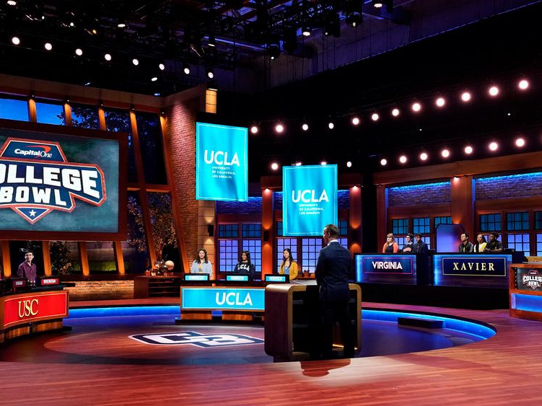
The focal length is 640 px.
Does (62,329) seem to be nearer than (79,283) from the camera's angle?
Yes

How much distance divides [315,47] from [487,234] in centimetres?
662

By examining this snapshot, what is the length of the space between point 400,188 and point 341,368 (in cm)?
1205

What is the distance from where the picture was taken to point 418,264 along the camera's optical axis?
12.9 m

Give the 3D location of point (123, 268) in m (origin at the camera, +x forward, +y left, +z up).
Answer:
(15.14, 3.49, -1.56)

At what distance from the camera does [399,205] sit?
16756mm

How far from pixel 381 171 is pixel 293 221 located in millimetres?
2785

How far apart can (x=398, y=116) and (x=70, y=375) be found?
11.6 metres

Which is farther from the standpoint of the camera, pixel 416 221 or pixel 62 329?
pixel 416 221

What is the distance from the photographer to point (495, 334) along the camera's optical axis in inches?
310

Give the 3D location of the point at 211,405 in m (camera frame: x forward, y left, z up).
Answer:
(3.92, 0.37, -1.24)

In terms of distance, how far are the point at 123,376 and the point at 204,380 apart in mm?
681

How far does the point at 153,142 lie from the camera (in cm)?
1667

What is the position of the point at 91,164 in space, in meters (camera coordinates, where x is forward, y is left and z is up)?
(13.74, 3.86, 0.82)

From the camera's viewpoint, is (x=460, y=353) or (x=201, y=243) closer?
(x=460, y=353)

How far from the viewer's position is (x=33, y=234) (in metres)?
13.0

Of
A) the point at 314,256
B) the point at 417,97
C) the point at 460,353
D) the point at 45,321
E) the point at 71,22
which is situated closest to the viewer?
the point at 460,353

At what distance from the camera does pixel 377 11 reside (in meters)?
13.8

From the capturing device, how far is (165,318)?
1179 cm

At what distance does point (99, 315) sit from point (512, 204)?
923cm

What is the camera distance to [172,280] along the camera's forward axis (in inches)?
594

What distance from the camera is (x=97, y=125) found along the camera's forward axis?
15.8m

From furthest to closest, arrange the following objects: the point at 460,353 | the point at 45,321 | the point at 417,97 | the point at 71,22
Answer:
the point at 417,97 → the point at 71,22 → the point at 45,321 → the point at 460,353
